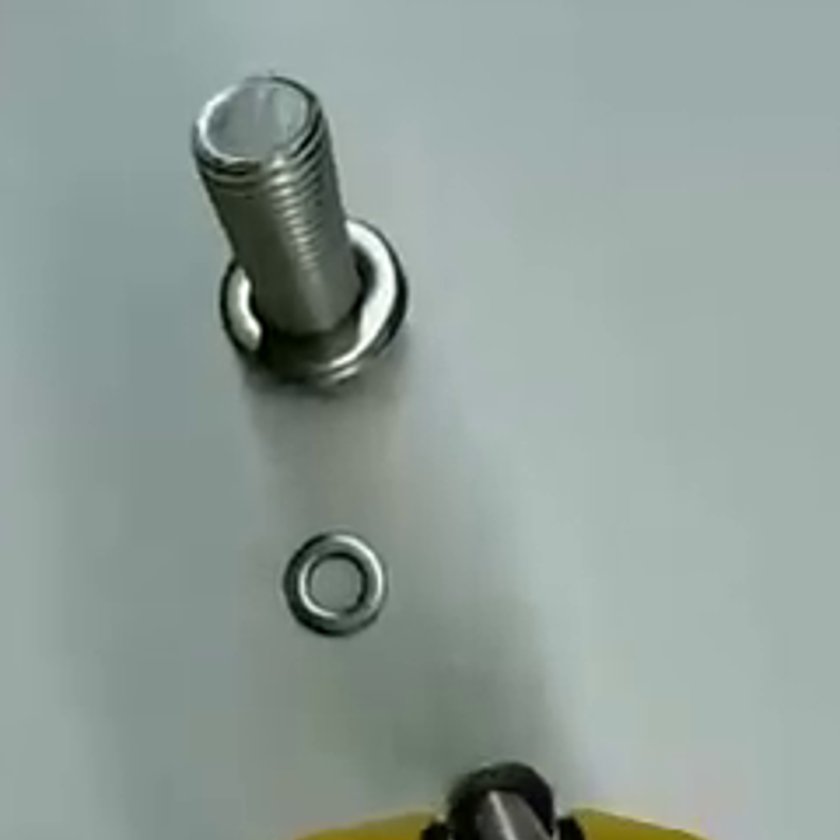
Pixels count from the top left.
How much distance separates the camera from the small metal washer at [330, 547]?

14.6 cm

Does the small metal washer at [330, 547] surpass 4 cm in width?

no

